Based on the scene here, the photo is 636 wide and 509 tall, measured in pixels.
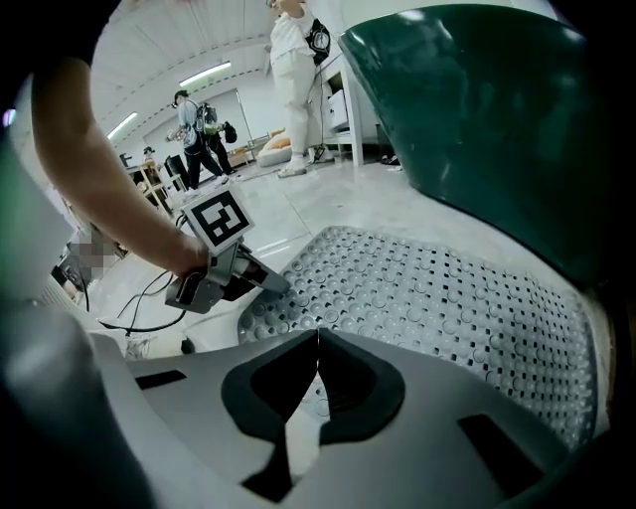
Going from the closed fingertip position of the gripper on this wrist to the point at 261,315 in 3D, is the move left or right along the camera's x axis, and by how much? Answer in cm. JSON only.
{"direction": "left", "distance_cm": 9.1}

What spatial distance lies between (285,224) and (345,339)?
44.0cm

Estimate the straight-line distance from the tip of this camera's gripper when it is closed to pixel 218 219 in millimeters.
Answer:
155

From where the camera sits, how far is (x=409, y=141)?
0.37 metres

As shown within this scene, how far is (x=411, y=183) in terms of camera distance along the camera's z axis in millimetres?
508

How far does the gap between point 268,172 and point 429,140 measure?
1573 mm

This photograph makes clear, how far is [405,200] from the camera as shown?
0.46 meters

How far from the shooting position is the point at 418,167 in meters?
0.41

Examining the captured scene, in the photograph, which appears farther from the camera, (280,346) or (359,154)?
(359,154)

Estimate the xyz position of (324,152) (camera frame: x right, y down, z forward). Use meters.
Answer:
(0.049, -0.912, 1.177)

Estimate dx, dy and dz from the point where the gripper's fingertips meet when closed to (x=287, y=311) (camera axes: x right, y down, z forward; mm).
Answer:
(-45, 41, 135)

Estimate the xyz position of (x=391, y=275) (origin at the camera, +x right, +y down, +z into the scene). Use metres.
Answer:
(0.130, 0.036, 0.254)

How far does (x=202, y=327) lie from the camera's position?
24.5 centimetres

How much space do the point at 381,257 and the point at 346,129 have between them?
1077 mm

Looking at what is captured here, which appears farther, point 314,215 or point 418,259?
point 314,215

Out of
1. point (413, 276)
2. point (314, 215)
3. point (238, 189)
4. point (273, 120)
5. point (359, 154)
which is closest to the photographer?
point (413, 276)

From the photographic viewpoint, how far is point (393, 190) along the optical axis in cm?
53.7

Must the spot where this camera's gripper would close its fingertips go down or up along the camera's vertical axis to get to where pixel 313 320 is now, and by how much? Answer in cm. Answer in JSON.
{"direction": "down", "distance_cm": 4.8}

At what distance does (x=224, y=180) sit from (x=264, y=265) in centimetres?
222.5

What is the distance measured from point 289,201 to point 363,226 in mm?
381

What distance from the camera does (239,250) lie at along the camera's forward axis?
18.7cm

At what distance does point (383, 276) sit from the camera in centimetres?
25.6

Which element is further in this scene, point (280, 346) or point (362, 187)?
point (362, 187)

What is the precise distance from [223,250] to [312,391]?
206 millimetres

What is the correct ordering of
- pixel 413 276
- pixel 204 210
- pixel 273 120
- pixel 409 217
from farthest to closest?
pixel 273 120 → pixel 409 217 → pixel 413 276 → pixel 204 210

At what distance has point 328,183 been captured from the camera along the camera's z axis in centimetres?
73.1

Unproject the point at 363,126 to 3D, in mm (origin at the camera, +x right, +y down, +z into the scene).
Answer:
(296, -861, 800)
